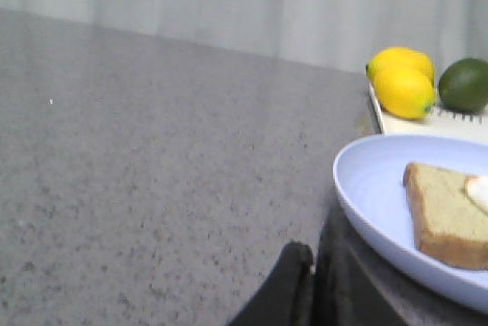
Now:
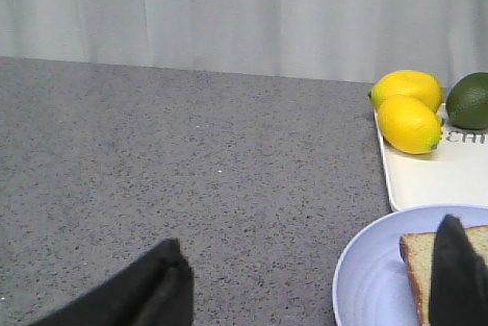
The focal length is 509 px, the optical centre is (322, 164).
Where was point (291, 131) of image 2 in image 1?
[289, 92]
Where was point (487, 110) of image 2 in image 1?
[476, 91]
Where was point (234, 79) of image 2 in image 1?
[234, 54]
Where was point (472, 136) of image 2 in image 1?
[462, 116]
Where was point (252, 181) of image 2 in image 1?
[251, 117]
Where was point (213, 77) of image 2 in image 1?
[214, 50]
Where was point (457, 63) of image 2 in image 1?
[447, 62]
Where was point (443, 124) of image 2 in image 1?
[434, 105]
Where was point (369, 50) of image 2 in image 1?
[366, 41]
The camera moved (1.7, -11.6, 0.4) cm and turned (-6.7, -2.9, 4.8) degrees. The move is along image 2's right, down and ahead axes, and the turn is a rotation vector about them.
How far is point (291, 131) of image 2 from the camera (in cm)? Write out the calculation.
In image 1: (289, 92)
Lens distortion: small
With the camera's turn undone = (289, 92) rotated by (6.7, 2.9, -4.8) degrees = (306, 32)
Shift in y = 32 − 131 = -99 px
Pixels from centre = 32 − 164 = -132 px
Depth = (focal length × move down − pixels from centre × move ahead) / shift = (509 × (-11.6) − (-132) × 0.4) / (-99) = (-5904.4 − (-52.8)) / (-99) = -5851.6 / (-99) = 59.1 cm
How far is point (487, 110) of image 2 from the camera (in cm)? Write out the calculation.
In image 1: (476, 91)
Lens distortion: small
With the camera's turn undone = (476, 91) rotated by (6.7, 2.9, -4.8) degrees = (499, 13)
Shift in y = 13 − 110 = -97 px
Pixels from centre = 13 − 164 = -151 px
Depth = (focal length × move down − pixels from centre × move ahead) / shift = (509 × (-11.6) − (-151) × 0.4) / (-97) = (-5904.4 − (-60.4)) / (-97) = -5844 / (-97) = 60.2 cm
